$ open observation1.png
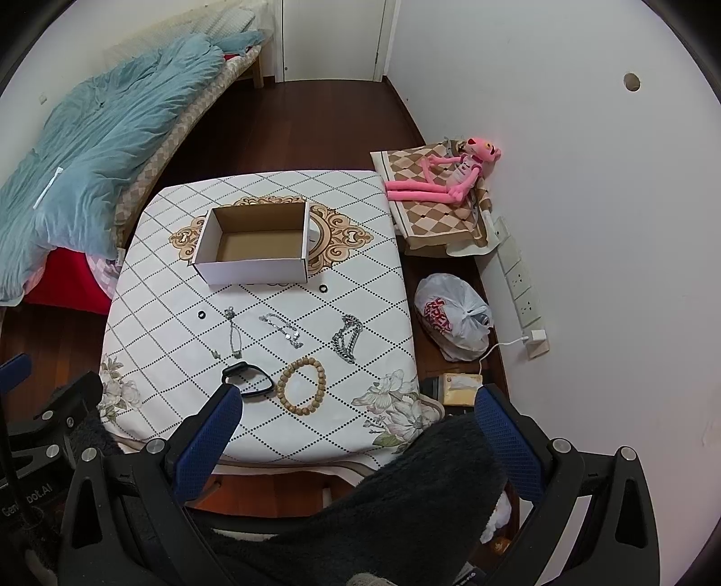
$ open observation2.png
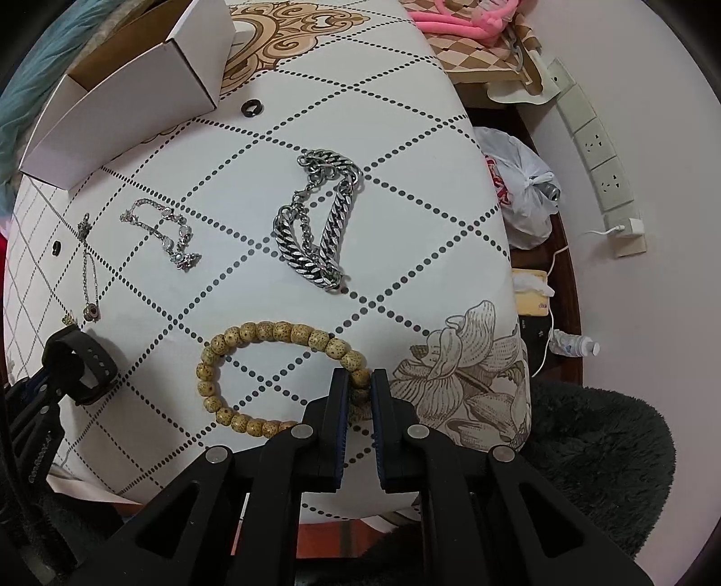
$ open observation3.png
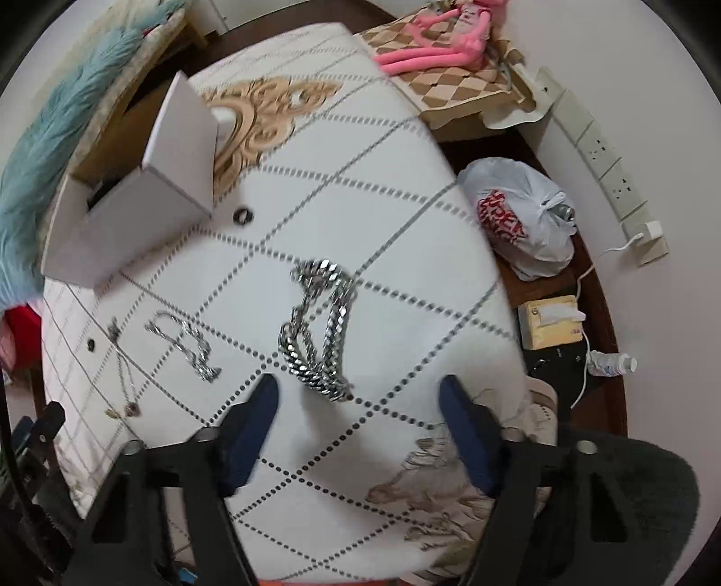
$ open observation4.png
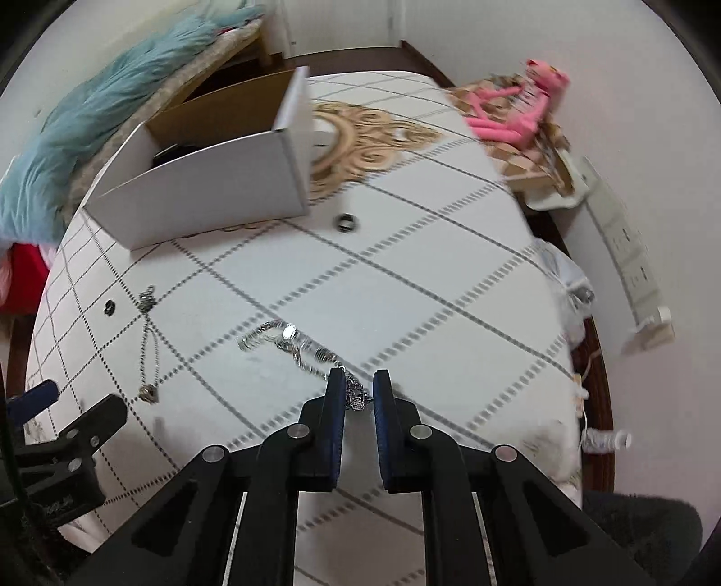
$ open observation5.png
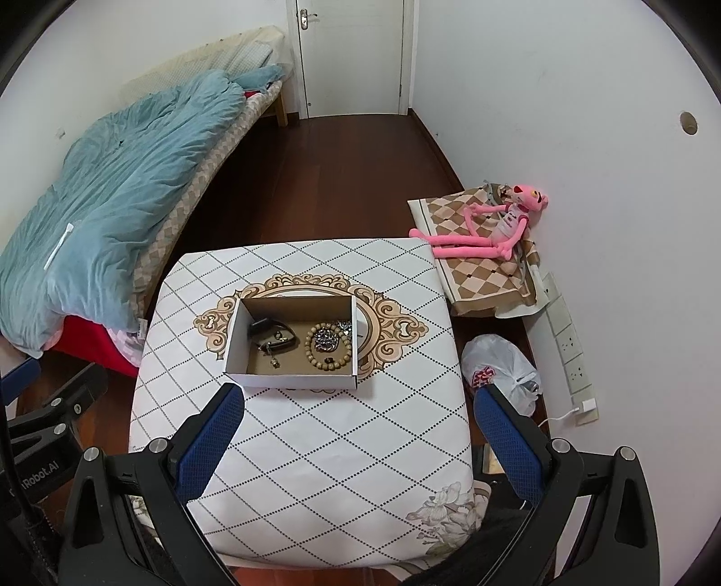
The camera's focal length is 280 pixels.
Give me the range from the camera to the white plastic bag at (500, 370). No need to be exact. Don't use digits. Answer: Twenty-seven inches
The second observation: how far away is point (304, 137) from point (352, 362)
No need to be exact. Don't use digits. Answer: Five inches
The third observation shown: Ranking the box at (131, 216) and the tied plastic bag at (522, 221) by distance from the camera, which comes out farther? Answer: The tied plastic bag
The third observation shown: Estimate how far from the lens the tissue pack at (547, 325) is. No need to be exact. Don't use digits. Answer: Seventeen inches
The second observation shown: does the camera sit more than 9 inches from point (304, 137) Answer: No
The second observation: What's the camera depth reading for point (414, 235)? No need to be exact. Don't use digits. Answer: Five inches
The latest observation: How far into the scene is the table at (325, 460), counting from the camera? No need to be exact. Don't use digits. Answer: Thirteen inches
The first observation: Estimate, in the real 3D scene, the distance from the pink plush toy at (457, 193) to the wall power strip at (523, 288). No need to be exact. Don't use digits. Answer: Thirteen inches
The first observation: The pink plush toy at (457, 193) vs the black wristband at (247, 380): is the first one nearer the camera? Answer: No
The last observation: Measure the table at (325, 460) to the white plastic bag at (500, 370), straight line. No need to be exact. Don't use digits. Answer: Twenty-two inches
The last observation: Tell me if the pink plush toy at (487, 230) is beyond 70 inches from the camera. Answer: No
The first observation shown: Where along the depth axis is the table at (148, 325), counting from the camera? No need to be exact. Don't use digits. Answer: Fifteen inches
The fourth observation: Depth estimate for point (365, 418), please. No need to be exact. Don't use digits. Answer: Five inches
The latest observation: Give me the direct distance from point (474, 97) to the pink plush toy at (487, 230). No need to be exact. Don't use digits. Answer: Twenty-six inches
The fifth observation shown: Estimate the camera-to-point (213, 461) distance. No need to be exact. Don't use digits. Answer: Three inches
